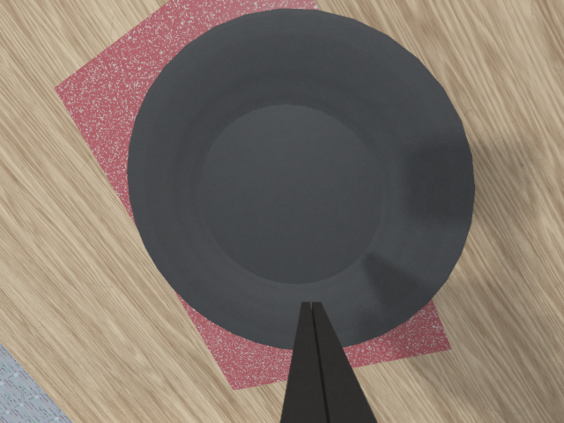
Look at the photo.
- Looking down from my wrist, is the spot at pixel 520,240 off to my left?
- No
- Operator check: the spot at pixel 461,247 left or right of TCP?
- Right, no doubt.
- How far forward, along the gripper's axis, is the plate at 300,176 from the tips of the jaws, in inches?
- Around 4.5 inches to go.
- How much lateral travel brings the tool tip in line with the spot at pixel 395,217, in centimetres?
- Roughly 6.6 centimetres right.
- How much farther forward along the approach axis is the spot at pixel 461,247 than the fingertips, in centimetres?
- It's 7.3 centimetres.
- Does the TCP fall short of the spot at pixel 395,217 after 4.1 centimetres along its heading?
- Yes
